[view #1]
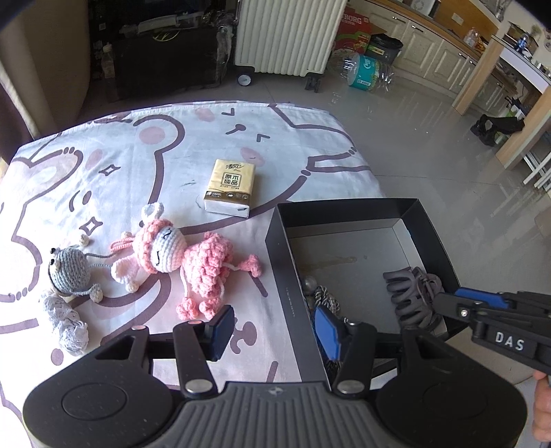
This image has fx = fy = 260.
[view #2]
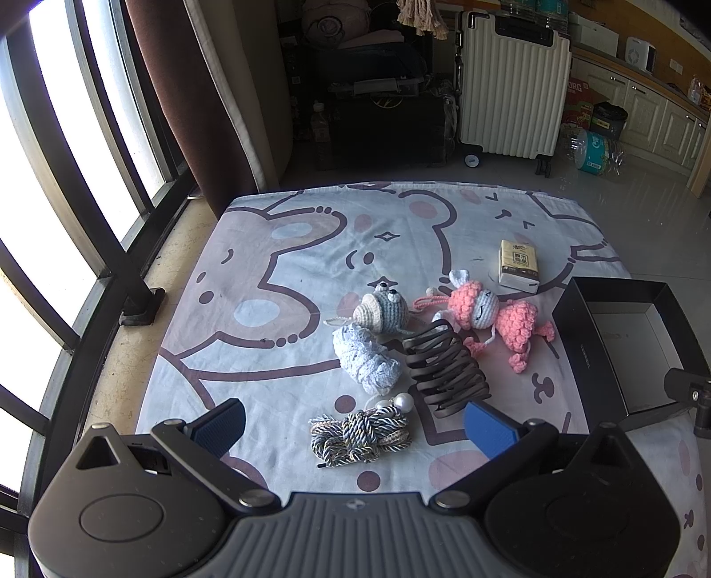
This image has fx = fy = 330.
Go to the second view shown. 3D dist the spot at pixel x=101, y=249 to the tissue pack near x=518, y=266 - 23.5in.
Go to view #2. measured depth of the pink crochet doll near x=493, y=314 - 13.3in.
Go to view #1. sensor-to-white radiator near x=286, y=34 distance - 25.4in.
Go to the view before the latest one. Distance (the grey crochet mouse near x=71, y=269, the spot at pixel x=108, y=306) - 2.3in.
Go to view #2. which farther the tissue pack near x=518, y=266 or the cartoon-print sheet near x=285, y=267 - The cartoon-print sheet.
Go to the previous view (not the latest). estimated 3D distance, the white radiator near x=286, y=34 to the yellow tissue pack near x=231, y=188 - 29.7in.
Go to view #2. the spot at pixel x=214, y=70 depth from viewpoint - 14.4in.
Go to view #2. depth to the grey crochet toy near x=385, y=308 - 13.4in.
